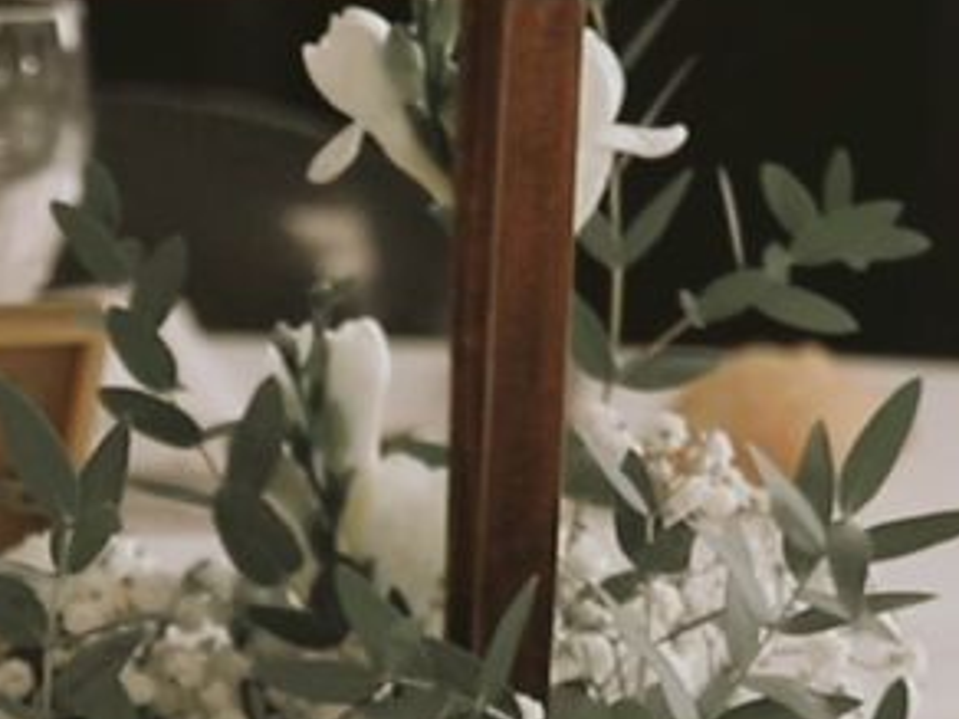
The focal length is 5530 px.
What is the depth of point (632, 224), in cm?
155.1
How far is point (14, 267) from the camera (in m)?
2.19
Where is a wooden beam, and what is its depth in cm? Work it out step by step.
Location: (513, 316)
Endpoints: (520, 1), (520, 684)
Apparent size = 684 - 1 = 683 px
Real size ≈ 16.9 cm
Depth = focal length × real size / apparent size = 5530 × 16.9 / 683 = 136.8 cm
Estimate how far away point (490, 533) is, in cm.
137.8
